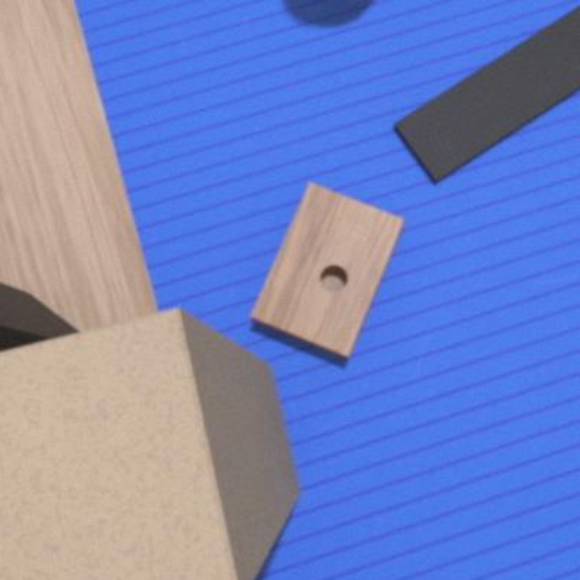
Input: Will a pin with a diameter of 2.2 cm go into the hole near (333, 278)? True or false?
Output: false
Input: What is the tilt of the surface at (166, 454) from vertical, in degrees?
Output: 90 degrees
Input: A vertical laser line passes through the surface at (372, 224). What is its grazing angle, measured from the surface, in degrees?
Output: 90 degrees
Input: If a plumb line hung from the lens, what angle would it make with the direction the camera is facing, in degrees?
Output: 12 degrees
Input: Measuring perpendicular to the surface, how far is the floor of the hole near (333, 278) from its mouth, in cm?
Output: 1.1 cm
